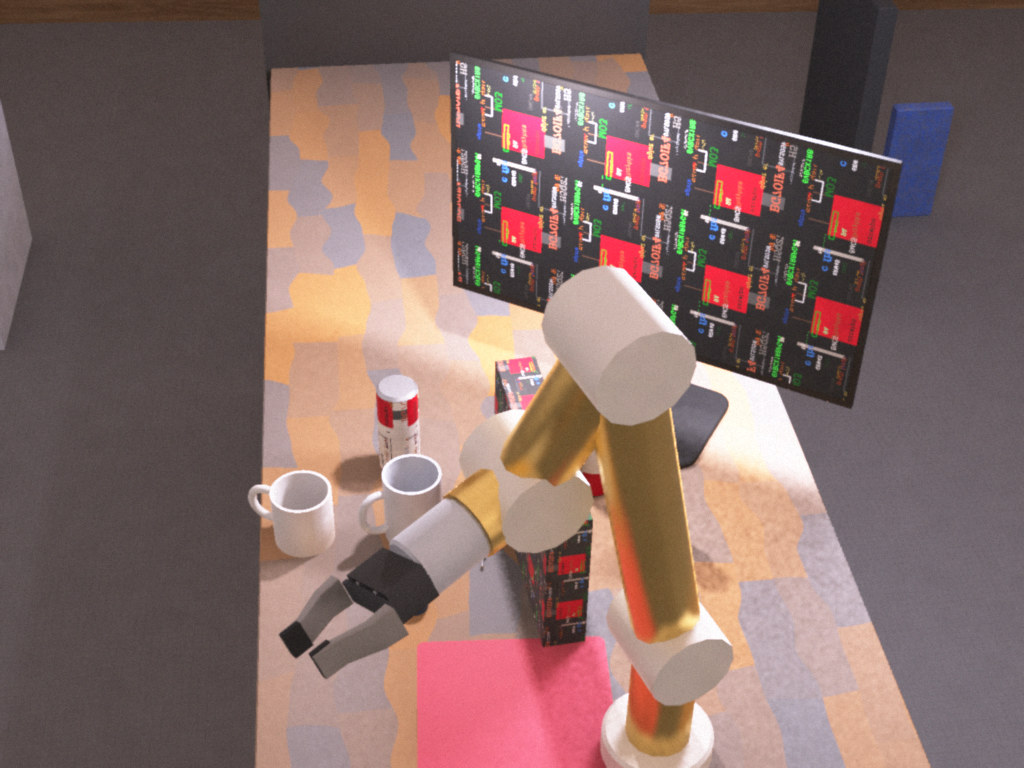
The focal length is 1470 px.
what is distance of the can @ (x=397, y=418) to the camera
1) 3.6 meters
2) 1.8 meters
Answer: 2) 1.8 meters
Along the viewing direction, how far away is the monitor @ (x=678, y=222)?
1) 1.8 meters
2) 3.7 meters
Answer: 1) 1.8 meters
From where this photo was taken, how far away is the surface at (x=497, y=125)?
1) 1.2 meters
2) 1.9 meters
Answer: 2) 1.9 meters
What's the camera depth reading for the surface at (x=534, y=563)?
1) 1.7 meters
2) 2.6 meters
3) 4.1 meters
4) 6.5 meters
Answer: 1) 1.7 meters
